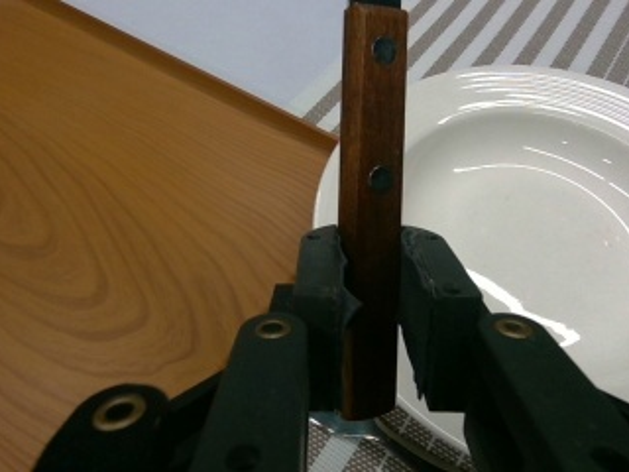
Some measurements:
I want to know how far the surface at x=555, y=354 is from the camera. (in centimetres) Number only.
6.2
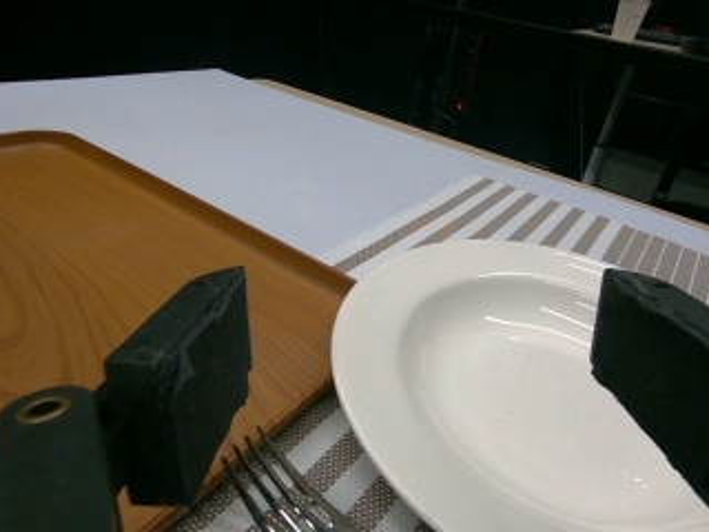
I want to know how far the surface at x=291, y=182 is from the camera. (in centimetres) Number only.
42.4
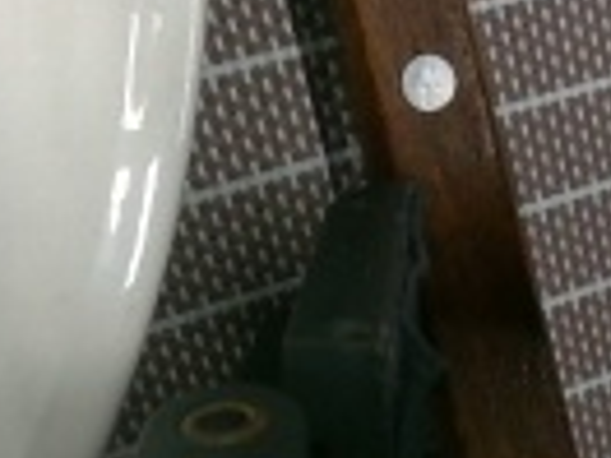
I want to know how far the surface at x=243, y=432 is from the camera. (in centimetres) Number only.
6.7
